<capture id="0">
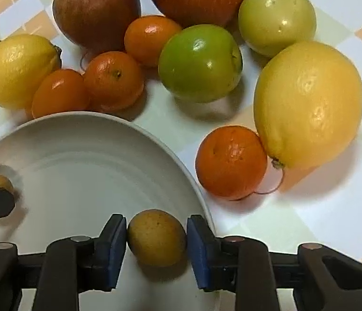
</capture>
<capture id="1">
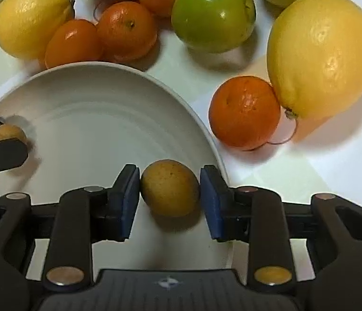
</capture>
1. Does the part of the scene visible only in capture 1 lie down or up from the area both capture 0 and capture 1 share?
down
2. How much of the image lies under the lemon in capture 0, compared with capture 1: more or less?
less
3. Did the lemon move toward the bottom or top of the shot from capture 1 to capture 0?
bottom
